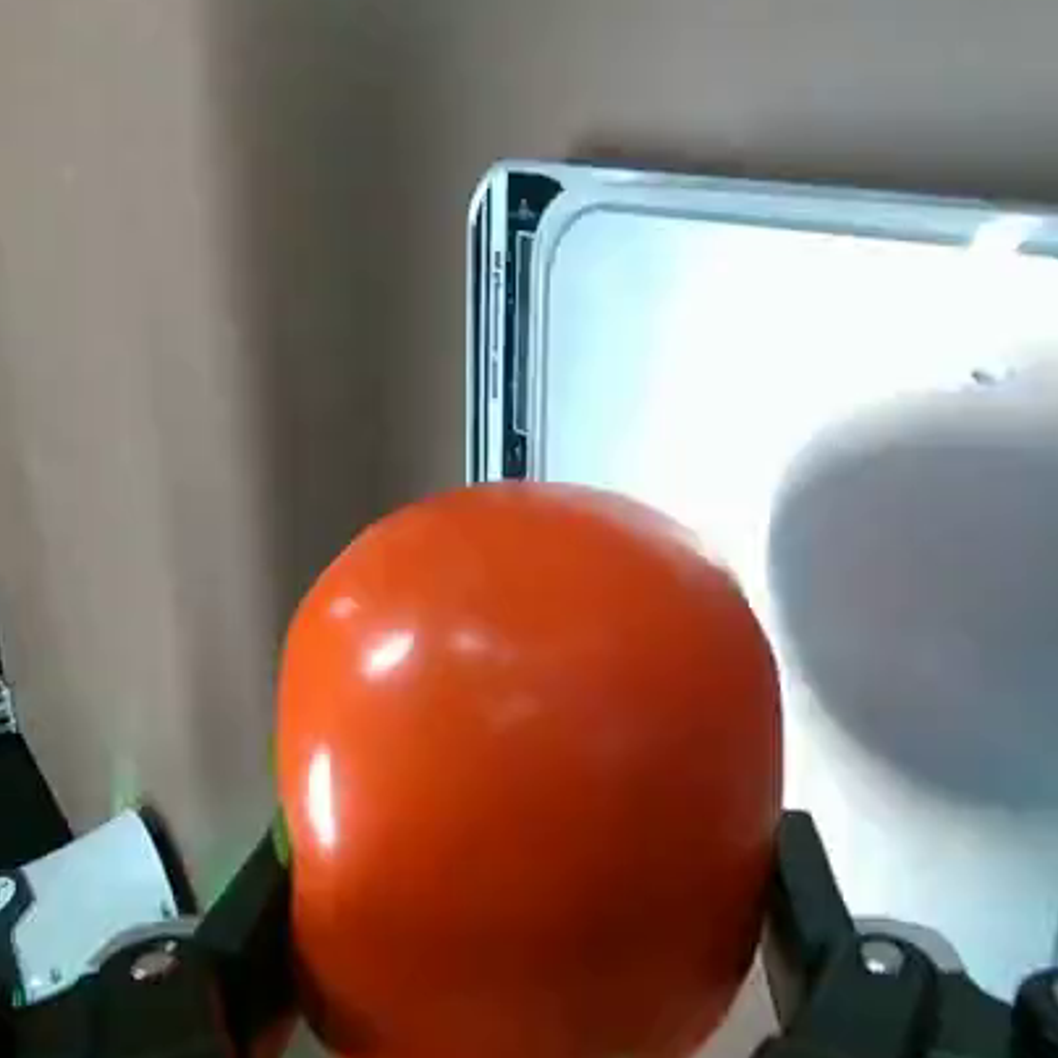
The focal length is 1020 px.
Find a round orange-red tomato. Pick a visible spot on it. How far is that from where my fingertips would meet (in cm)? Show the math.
Where the fingertips would meet: at (550, 841), depth ≈ 15.6 cm
Round orange-red tomato: at (530, 718), depth ≈ 11.2 cm
Forward = object depth - fingertip depth = 11.2 - 15.6 = -4.4 cm
Right of the fingertips ≈ 0.0 cm
Down from the fingertips ≈ -2.9 cm
Total distance = sqrt(forward^2 + right^2 + down^2) = sqrt((-4.4)^2 + 0.0^2 + (-2.9)^2) = 5.3 cm
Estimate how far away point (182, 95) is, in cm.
46.4
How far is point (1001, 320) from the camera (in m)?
0.15
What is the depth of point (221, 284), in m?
0.47
